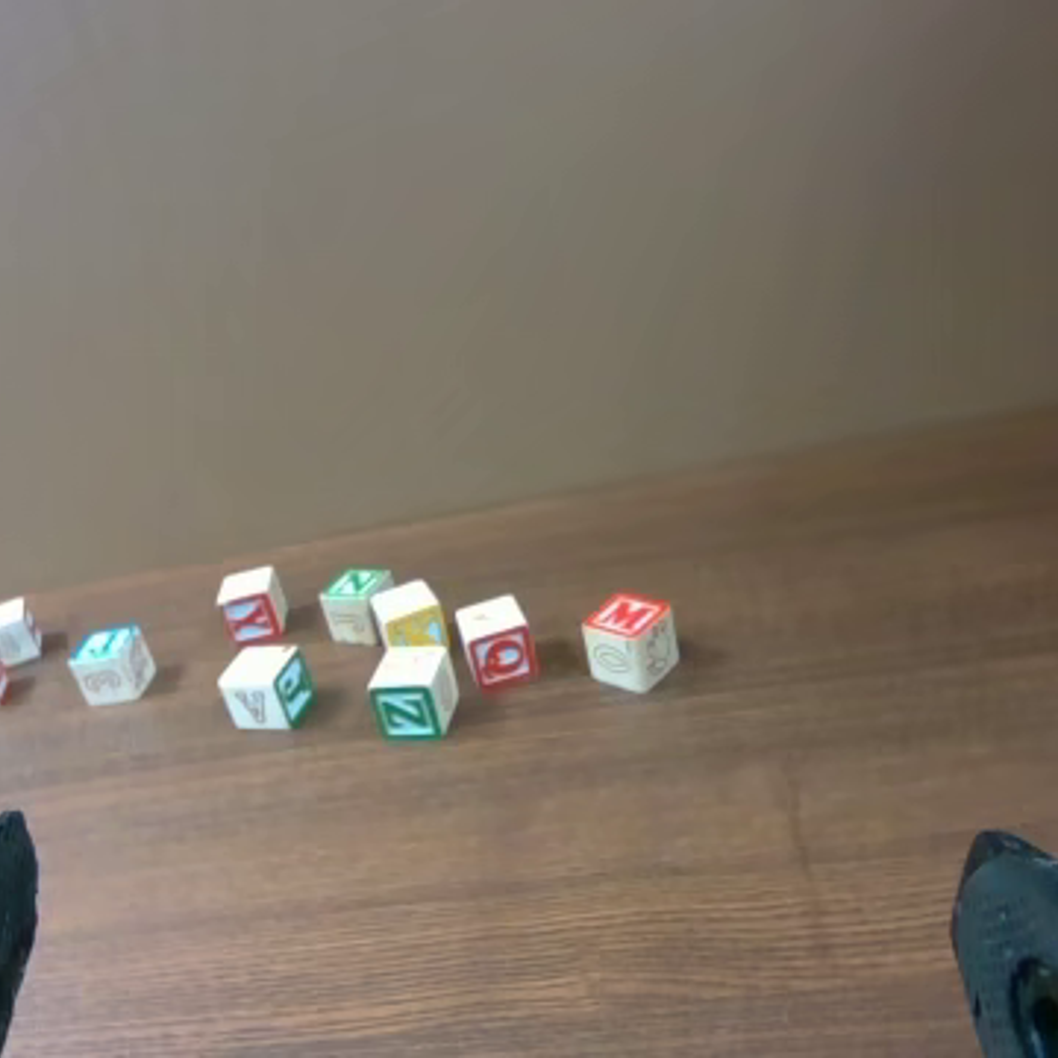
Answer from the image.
**What's the actual width across the pale wooden cube located at column 110, row 662?
[A] 1.5 in
[B] 0.7 in
[C] 0.1 in
[D] 0.3 in**
A

**Distance of the pale wooden cube located at column 110, row 662 from the lens?
[A] 9.0 in
[B] 2.0 in
[C] 19.4 in
[D] 4.2 in**
C

